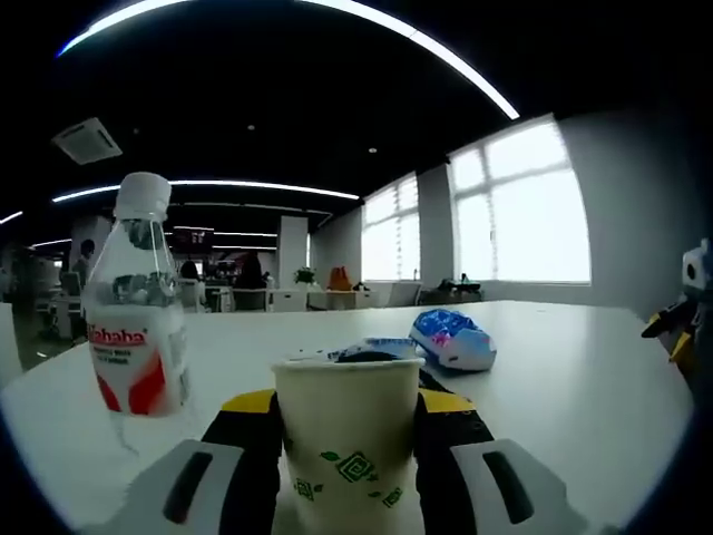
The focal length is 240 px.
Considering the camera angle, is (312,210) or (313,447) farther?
(312,210)

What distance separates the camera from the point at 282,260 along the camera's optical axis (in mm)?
5275

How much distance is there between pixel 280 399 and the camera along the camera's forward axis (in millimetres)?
89

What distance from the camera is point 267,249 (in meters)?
5.506

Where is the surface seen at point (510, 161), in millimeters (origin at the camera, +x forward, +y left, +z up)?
(2168, -1956, 1521)

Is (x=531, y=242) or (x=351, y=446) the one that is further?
(x=531, y=242)

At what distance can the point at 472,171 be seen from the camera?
2.816 meters

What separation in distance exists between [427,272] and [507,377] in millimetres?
3422

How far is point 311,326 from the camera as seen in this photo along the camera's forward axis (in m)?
0.686

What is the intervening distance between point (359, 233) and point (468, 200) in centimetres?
271.4

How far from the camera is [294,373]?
0.084 m

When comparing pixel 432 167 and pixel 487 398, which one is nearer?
pixel 487 398

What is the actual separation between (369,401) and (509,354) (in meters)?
0.393

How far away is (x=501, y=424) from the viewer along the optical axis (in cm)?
15.7

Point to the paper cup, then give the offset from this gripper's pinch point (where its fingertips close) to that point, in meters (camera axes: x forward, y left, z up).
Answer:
(348, 429), offset (-0.047, -0.001, -0.004)

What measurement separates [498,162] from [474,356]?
3.162 meters

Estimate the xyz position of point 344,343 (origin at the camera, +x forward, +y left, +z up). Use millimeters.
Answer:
(484, 18, -126)

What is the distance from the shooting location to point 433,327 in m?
0.339
